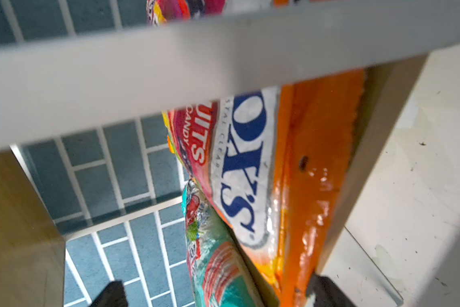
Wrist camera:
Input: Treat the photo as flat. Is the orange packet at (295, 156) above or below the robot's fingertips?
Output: above
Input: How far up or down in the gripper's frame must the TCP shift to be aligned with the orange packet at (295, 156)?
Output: 0.04 metres up
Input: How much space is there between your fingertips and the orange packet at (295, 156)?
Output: 0.05 metres
